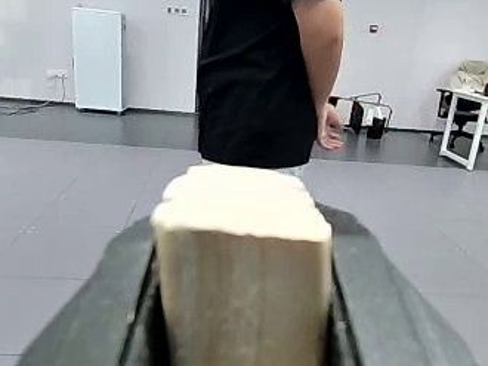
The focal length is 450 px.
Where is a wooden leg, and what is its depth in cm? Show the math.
Location: (241, 233)
Edge pixels: (172, 354), (324, 354)
Size in the image = 324 - 172 = 152 px
True size ≈ 2.2 cm
Distance = focal length · true size / size in the image = 450 · 2.2 / 152 = 6.5 cm
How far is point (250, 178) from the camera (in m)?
0.081
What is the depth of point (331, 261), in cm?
6.9
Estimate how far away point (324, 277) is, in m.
0.062
